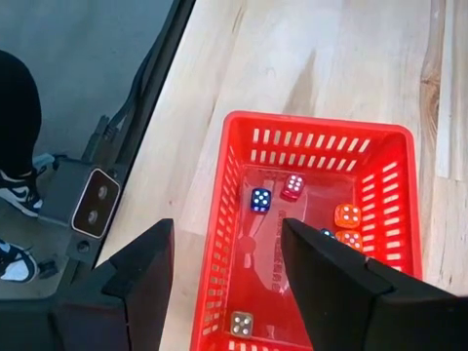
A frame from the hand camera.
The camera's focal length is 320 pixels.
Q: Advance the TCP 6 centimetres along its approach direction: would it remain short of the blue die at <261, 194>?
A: yes
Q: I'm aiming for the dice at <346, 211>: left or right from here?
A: right
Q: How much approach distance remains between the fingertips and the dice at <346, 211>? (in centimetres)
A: 10.0
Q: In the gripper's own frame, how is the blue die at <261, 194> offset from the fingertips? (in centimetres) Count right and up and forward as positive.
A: 3.2, -3.7, 11.2
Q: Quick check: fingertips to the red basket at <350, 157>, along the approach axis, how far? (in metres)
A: 0.115
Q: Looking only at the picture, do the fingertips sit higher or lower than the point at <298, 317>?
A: higher
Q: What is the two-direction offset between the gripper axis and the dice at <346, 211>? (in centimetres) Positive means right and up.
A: 8.9, -4.4
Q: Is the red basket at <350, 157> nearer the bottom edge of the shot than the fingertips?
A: no
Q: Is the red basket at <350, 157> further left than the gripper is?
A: no
